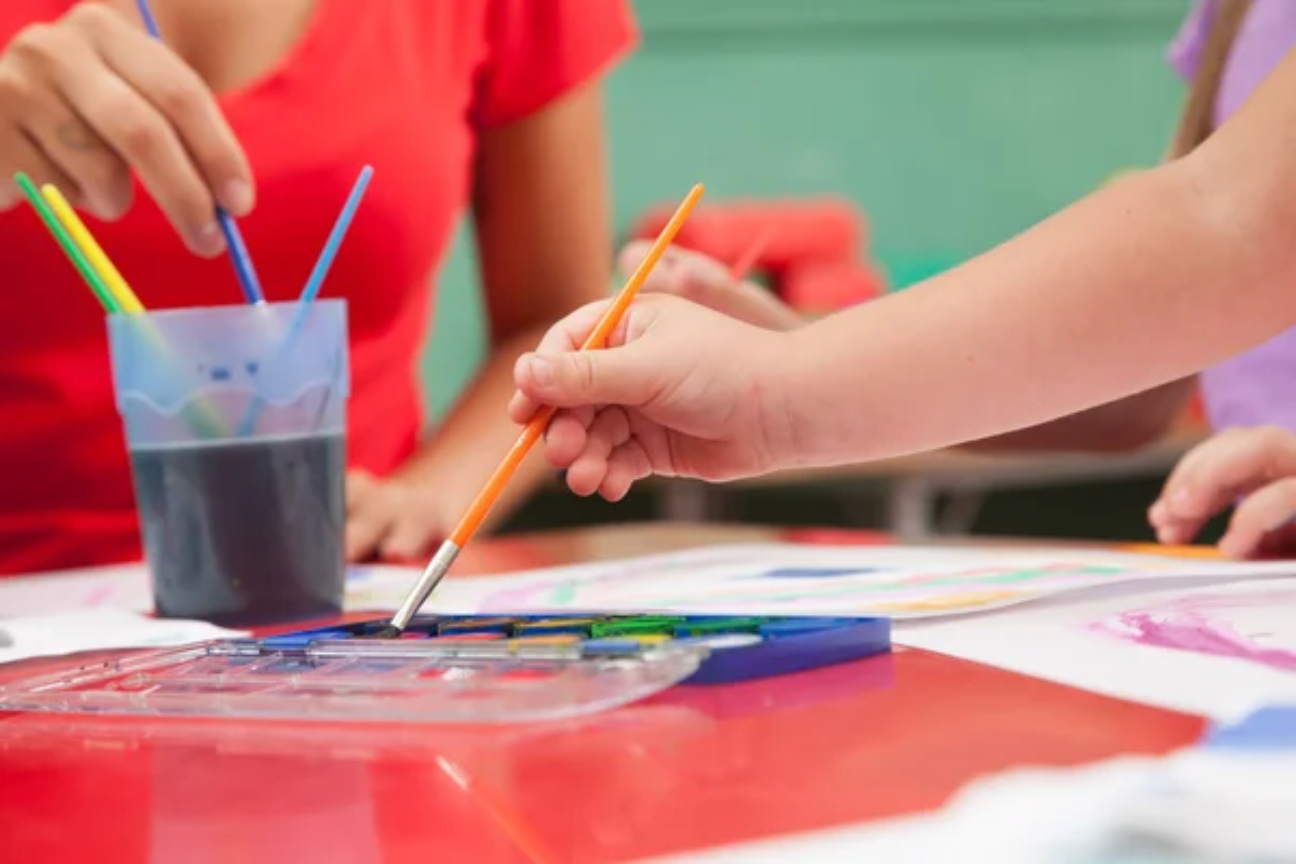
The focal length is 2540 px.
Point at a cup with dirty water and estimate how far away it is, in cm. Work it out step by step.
Position in the image: (238, 456)
Edge pixels: (221, 309), (251, 625)
Span in pixels = √((251 - 221)² + (625 - 309)²) = 317 px
Real span ≈ 10.6 cm
Distance = focal length · real span / span in pixels = 2540 · 10.6 / 317 = 84.9 cm
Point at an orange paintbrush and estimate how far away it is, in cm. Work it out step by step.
Position in the image: (530, 437)
Edge pixels: (387, 636), (698, 186)
Span in pixels = √((698 - 387)² + (636 - 186)²) = 547 px
Real span ≈ 16.9 cm
Distance = focal length · real span / span in pixels = 2540 · 16.9 / 547 = 78.5 cm
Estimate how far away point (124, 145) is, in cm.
82.9
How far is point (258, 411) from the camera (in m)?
0.850
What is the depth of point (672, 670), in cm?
66.4
